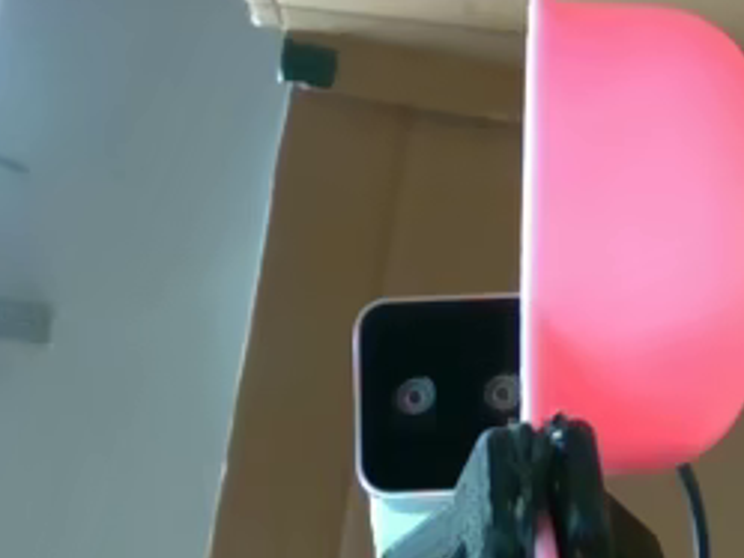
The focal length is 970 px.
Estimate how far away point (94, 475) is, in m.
2.573
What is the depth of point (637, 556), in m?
0.148
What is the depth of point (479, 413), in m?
0.202
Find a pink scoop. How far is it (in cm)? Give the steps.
Position in the image: (649, 174)
Edges: (646, 470), (653, 8)
Size in pixels = √((653 - 646)² + (470 - 8)²) = 462 px
True size ≈ 6.5 cm
Distance = focal length · true size / size in pixels = 970 · 6.5 / 462 = 13.6 cm
